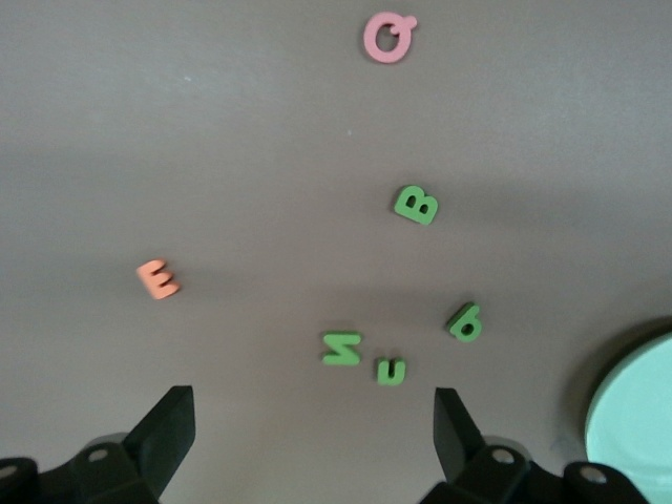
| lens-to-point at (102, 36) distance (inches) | 11.5 |
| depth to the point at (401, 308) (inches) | 13.9 |
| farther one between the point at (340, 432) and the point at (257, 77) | point at (340, 432) |
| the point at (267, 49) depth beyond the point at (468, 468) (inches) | 7.6 |
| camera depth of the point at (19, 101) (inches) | 12.0 |
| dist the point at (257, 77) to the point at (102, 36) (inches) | 4.5 |
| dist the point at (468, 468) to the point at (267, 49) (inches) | 11.5 |
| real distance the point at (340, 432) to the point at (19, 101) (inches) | 15.1 |
